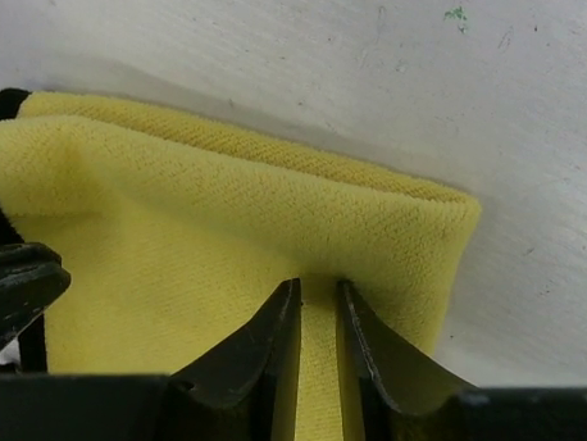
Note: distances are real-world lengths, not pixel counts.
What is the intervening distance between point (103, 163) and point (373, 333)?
0.09 metres

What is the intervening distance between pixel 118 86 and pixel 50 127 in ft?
0.08

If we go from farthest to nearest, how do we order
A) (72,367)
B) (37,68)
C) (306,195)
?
(72,367)
(37,68)
(306,195)

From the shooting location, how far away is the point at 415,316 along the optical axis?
146 mm

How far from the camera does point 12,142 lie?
14.2 cm

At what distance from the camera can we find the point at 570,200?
0.13m

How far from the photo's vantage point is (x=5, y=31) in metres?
0.17

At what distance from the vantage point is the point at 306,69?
13.7 cm

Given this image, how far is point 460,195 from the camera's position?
0.13 meters

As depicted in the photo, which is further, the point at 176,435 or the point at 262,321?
the point at 262,321

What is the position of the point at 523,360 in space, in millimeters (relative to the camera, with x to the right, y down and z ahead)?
(71, 43, 151)

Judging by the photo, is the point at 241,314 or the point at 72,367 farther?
the point at 72,367

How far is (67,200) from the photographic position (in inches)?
6.19

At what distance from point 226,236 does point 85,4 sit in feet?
0.26

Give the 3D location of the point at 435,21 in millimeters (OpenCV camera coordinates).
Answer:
(34, -48, 121)

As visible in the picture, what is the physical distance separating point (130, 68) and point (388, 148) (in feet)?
0.27

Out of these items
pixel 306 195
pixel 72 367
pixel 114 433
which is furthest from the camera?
pixel 72 367

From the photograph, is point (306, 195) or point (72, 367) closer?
point (306, 195)

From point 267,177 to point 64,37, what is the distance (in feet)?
0.26

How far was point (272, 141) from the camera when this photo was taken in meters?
0.15

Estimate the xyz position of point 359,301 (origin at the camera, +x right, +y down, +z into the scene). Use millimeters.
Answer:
(16, 20, 124)

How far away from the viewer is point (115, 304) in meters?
0.19

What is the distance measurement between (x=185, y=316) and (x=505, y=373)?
0.358ft
